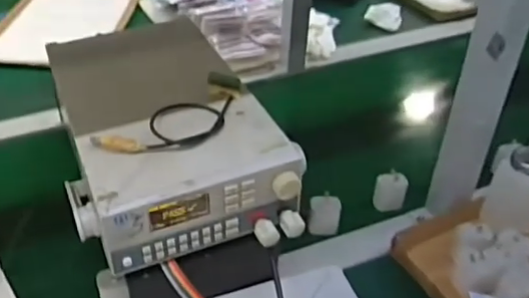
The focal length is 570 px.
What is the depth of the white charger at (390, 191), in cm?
82.9
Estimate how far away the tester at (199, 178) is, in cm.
69.5
